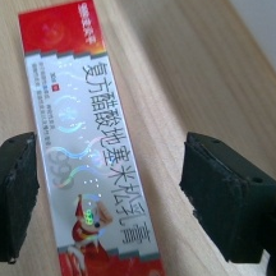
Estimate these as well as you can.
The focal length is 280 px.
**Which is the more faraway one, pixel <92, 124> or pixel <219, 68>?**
Pixel <219, 68>

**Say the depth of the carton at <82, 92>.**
4.9 inches

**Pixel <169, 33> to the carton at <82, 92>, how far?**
2.7 inches

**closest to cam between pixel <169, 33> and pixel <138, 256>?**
Pixel <138, 256>

